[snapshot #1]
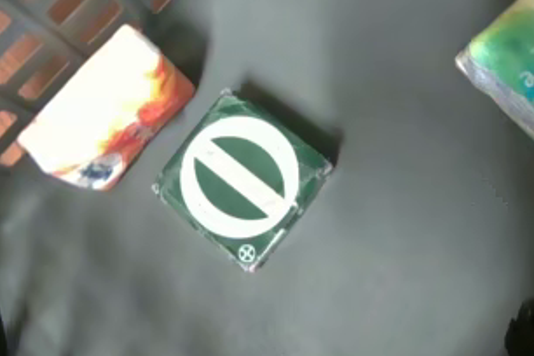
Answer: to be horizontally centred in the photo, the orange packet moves right.
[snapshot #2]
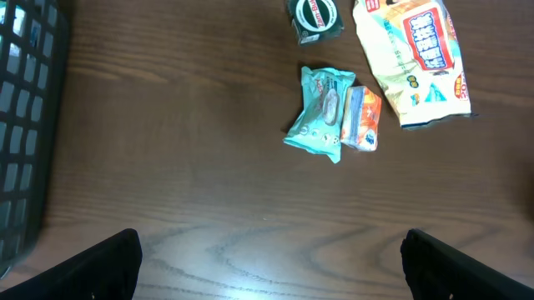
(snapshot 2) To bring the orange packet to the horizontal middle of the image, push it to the left.
